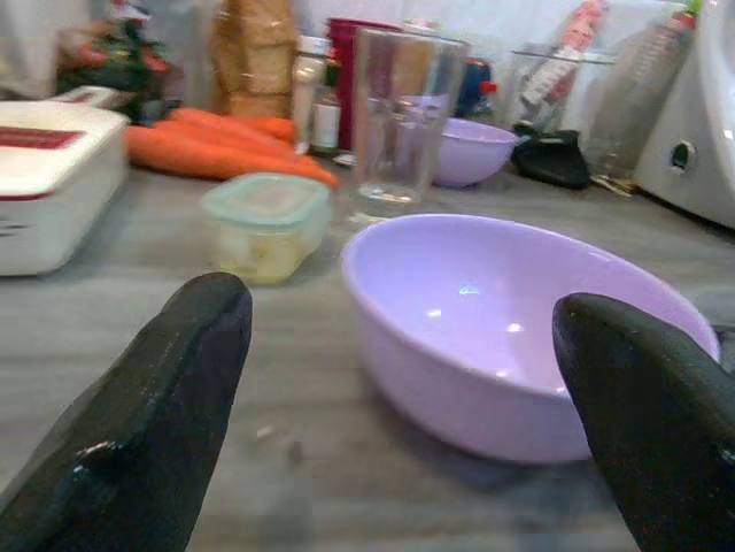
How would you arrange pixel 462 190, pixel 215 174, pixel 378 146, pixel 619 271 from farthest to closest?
pixel 462 190
pixel 215 174
pixel 378 146
pixel 619 271

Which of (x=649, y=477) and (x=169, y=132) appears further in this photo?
(x=169, y=132)

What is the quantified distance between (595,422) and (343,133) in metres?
0.548

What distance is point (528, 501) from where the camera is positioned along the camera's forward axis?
16.9 centimetres

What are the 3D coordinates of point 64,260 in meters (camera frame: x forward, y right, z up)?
(0.254, -0.169, 0.008)

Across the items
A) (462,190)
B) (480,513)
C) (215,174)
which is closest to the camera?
(480,513)

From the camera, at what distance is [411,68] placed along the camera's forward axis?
31.2cm

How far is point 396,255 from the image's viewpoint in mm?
224

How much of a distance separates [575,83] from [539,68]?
0.053 metres

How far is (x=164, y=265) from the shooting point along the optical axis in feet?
0.955

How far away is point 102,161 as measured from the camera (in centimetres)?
31.4

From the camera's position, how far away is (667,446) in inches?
2.65

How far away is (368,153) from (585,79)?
1.372 feet

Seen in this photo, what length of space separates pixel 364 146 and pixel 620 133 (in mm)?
491

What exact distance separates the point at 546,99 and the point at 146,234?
1.786 ft

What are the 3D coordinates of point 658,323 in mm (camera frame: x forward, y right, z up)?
(81, 50, -8)

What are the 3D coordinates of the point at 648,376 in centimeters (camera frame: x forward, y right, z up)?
(7.2, 4.3, -1.6)

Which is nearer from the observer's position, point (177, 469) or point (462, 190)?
point (177, 469)

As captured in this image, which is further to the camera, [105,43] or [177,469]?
[105,43]

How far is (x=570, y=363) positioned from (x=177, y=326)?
75 millimetres

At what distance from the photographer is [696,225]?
0.523m

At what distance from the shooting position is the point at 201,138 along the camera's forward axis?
17.77 inches

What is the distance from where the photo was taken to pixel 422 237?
232 mm
